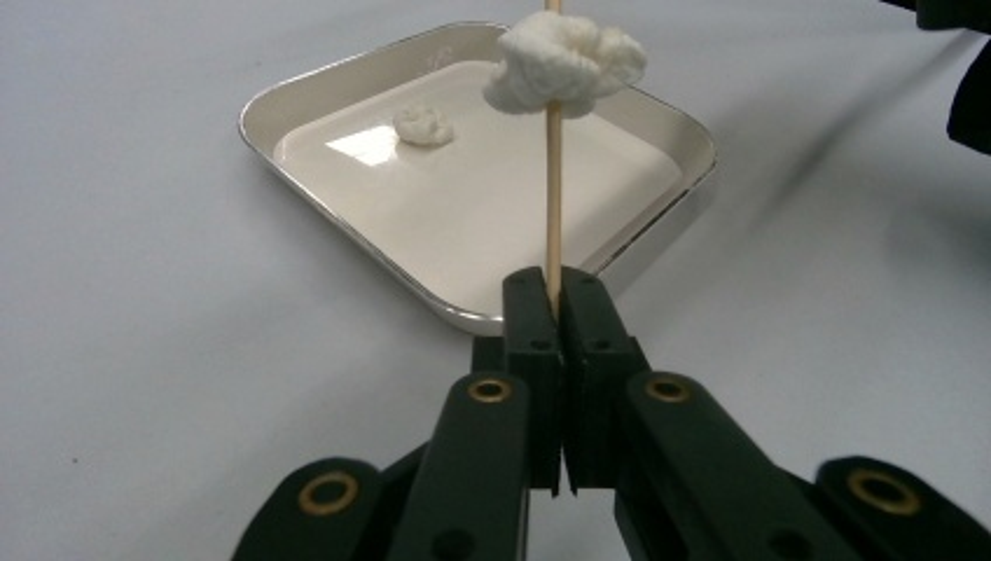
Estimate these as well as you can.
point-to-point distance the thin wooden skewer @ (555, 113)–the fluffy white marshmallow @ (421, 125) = 11.9cm
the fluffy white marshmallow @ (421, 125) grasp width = 2.3cm
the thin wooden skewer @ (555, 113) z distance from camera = 10.2cm
